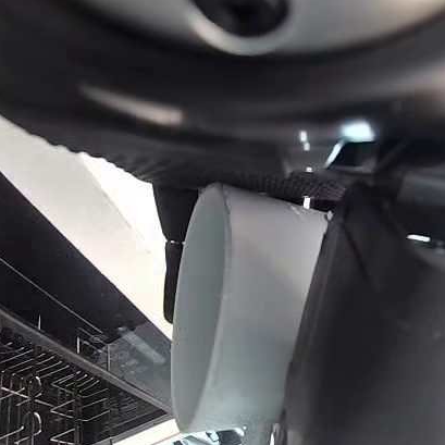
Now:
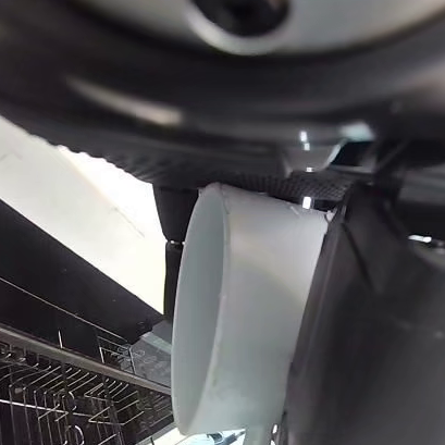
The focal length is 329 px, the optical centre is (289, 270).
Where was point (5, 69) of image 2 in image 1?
on the gripper
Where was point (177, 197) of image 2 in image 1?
on the gripper
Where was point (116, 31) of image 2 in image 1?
on the gripper
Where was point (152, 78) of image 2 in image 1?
on the gripper
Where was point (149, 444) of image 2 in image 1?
out of view
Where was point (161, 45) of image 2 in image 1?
on the gripper
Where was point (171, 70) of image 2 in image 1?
on the gripper
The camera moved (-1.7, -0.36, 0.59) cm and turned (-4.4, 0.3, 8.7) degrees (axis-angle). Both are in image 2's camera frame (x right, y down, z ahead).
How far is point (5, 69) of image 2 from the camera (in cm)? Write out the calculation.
Match in image 1: it moves with the camera, so can't triangulate
Depth ~ 4.6 cm
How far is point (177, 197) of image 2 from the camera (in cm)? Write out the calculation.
Match in image 1: it moves with the camera, so can't triangulate
Depth ~ 12.3 cm
